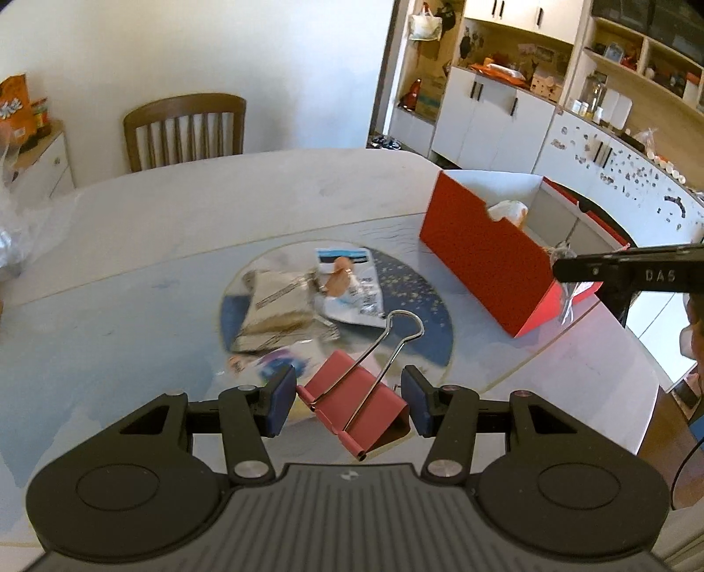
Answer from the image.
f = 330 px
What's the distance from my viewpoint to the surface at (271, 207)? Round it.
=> approximately 47 cm
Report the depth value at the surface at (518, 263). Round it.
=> approximately 32 cm
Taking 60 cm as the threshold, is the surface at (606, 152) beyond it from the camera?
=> yep
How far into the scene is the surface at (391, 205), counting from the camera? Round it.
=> approximately 53 cm
